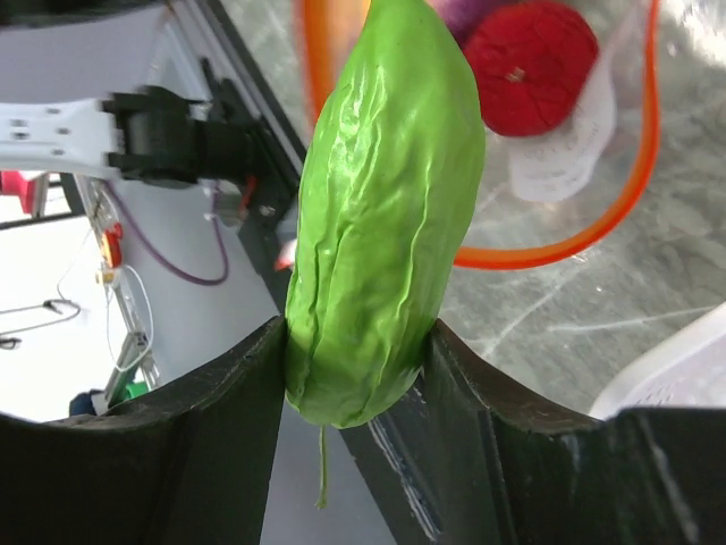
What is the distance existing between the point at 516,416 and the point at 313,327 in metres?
0.063

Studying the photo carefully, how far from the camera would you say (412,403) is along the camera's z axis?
385 millimetres

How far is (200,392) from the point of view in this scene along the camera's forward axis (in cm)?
8.3

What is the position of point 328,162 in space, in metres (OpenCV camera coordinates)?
(-0.010, -0.025, 0.103)

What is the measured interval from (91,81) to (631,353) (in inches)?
30.18

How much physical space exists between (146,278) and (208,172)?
0.410m

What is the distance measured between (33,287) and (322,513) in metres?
2.381

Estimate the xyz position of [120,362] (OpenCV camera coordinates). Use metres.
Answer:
(-0.486, 0.179, 0.856)

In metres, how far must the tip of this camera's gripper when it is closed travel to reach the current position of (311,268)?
0.043

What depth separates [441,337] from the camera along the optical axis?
4.67 inches

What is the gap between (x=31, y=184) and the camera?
1.275 m

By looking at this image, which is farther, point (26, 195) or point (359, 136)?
point (26, 195)

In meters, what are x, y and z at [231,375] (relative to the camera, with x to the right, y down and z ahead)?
(-0.029, 0.022, 0.092)

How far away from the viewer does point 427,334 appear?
0.128m

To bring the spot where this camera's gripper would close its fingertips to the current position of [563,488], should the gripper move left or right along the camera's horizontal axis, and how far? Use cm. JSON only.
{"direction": "right", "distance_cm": 2.5}

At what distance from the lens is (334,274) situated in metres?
0.110

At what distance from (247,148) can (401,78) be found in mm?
434

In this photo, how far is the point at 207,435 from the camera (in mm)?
73

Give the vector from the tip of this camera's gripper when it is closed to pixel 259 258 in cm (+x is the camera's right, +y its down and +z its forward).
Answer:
(-12.7, -3.2, 37.4)

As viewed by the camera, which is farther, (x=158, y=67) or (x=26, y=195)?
(x=26, y=195)

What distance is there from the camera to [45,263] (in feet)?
7.389

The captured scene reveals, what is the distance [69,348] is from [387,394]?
2.628 meters

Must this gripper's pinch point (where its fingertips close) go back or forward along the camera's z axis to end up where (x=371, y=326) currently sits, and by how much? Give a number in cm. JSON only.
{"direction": "back", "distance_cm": 3.3}

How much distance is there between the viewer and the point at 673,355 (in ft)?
0.574

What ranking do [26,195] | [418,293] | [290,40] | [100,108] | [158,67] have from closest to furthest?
1. [418,293]
2. [100,108]
3. [290,40]
4. [158,67]
5. [26,195]

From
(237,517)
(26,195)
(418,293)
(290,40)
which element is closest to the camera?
(237,517)

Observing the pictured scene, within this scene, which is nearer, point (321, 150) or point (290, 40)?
point (321, 150)
